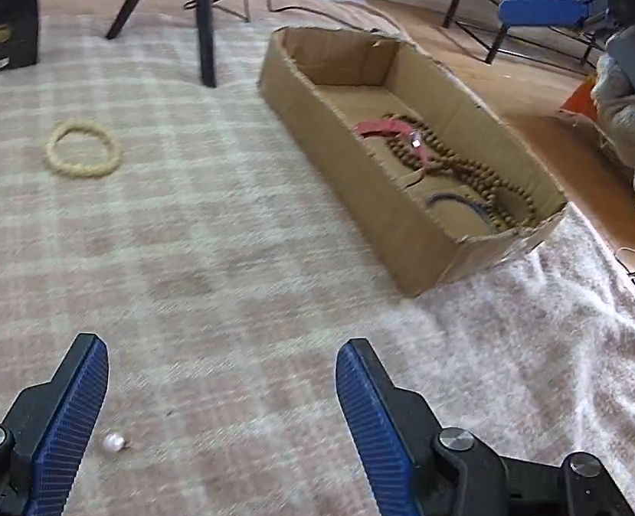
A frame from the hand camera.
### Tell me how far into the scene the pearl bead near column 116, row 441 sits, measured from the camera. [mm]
192 mm.

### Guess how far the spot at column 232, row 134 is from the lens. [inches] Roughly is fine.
14 in.

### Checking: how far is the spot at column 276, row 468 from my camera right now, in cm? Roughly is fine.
21 cm.

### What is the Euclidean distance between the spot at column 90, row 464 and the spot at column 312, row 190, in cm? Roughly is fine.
24 cm.

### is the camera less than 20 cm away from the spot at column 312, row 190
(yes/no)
No.

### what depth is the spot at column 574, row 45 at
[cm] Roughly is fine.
254 cm.

